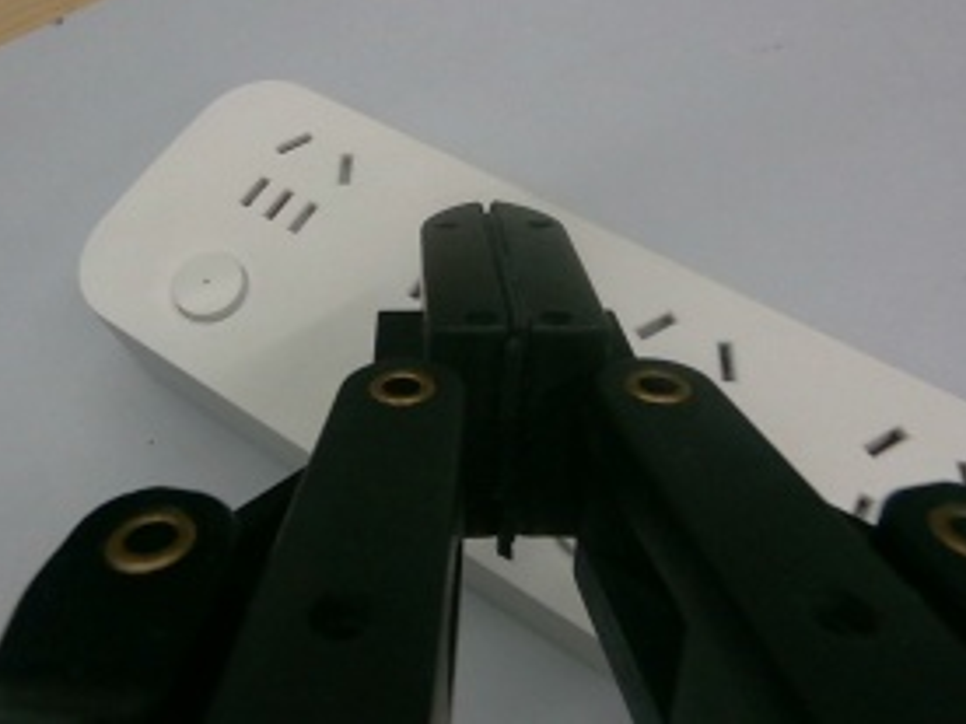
I'm about to grab the round button at x=208, y=285. How wide is it? [inches] Answer in a sentence.
In reality, the round button at x=208, y=285 is 0.6 inches wide.

